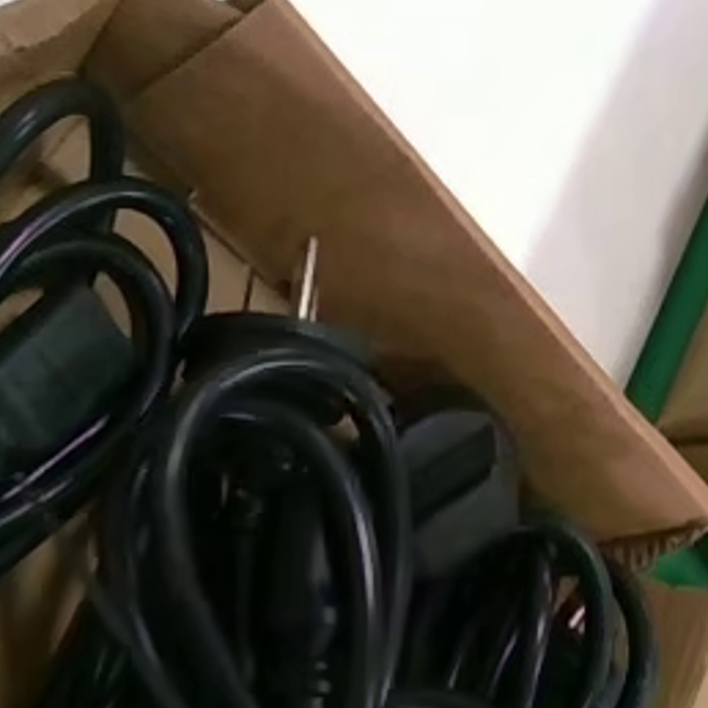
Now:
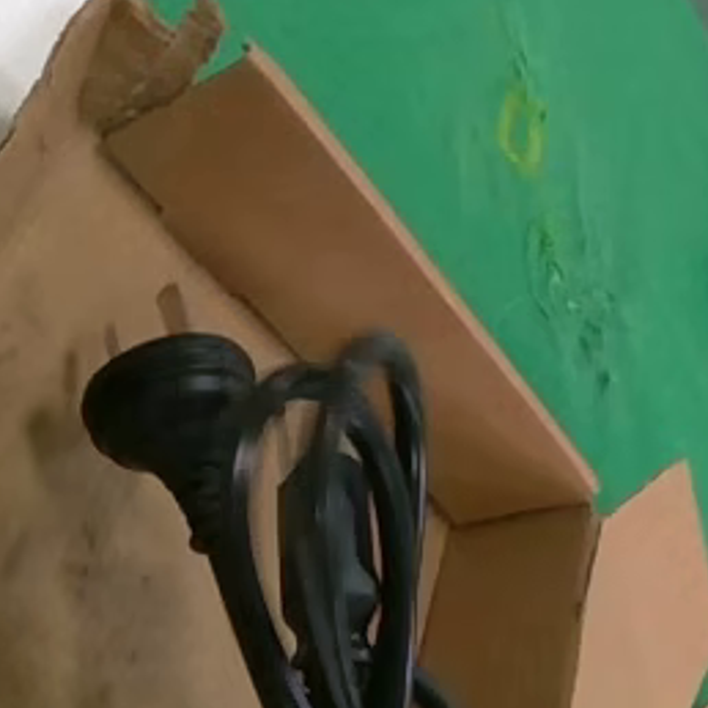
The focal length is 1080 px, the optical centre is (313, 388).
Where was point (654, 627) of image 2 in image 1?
out of view
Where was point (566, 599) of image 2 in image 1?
out of view
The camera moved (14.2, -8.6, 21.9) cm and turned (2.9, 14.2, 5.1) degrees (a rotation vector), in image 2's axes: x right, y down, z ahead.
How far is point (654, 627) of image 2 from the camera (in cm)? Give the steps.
Same point in image 1: out of view, so can't triangulate
Depth: about 37.4 cm
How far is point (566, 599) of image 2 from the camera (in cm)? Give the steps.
Same point in image 1: out of view, so can't triangulate
Depth: about 31.6 cm
